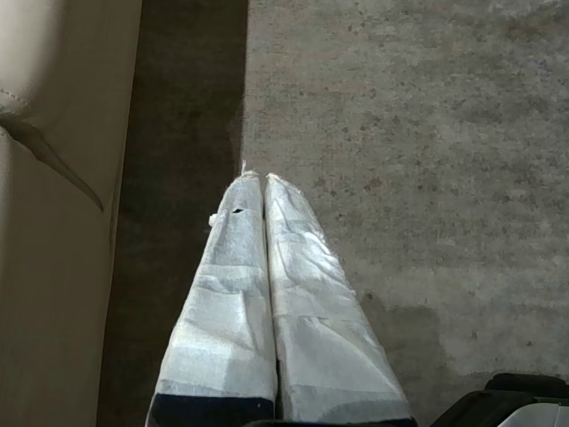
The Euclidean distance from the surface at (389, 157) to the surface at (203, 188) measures twenty-seven centimetres.
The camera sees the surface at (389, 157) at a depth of seventy-one centimetres.
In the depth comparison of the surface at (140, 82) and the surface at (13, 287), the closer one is the surface at (13, 287).
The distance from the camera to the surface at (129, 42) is fifty centimetres.
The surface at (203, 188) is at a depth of sixty-seven centimetres.
